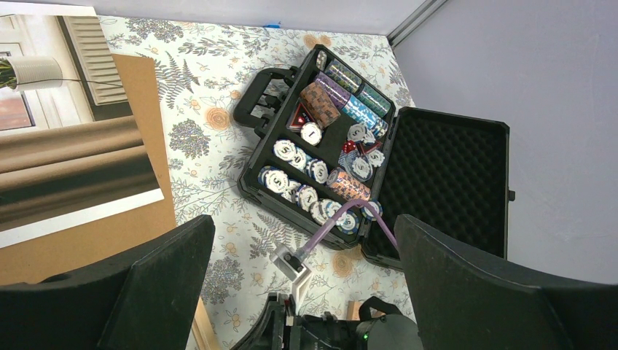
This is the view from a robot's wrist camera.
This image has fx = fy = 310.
How far left/right must the TCP travel to sit in line with the brown backing board at [48, 255]? Round it. Spell it out.
Answer: left by twenty-nine centimetres
how far is the brown backing board at [48, 255] in front of gripper along the direction its pointing
Round it. Spell it out.
Answer: seven centimetres
